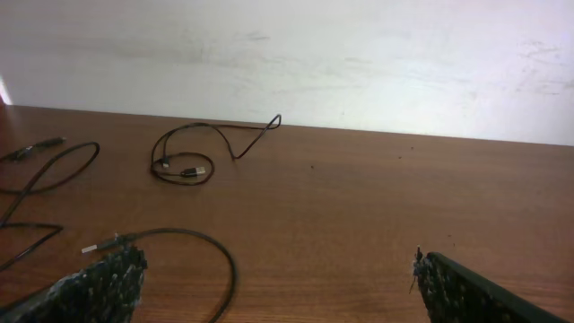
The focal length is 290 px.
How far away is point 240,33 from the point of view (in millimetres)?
542

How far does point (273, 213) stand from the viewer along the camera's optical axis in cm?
37.8

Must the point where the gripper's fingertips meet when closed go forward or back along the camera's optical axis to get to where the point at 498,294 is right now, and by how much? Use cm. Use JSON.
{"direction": "back", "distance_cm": 2.8}

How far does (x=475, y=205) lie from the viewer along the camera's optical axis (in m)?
0.433

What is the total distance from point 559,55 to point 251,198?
0.660 m

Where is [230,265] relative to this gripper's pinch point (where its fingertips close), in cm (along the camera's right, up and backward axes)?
(-5.8, -7.4, -20.8)

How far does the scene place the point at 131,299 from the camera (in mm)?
88

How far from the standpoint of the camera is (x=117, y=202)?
0.370m

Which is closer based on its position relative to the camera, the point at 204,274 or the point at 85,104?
the point at 204,274

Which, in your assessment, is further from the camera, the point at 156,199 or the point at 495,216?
the point at 495,216

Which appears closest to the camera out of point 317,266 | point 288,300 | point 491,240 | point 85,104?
point 288,300

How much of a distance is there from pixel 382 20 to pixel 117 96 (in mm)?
546

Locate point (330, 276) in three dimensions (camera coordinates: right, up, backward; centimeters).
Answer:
(4.4, -11.9, -30.1)

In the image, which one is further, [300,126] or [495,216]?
[300,126]

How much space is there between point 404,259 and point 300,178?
19.0 centimetres

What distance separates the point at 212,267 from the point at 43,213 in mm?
224

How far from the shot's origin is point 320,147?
552mm

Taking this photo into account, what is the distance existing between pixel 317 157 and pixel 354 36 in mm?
241

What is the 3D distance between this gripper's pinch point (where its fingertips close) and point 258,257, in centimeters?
23.3

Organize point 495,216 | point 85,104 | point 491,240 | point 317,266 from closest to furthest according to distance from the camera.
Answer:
point 317,266 → point 491,240 → point 495,216 → point 85,104

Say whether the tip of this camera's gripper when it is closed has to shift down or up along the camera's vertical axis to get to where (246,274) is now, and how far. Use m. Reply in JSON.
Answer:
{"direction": "down", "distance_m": 0.080}

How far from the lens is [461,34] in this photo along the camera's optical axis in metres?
0.546

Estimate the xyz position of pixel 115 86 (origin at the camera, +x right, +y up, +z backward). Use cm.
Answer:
(-35.0, 15.3, -58.7)

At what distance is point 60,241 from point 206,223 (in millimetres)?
152

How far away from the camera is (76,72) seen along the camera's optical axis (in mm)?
571

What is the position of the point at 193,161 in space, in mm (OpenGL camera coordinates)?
(-153, 0, -471)

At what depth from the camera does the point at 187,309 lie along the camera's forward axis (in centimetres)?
25.8
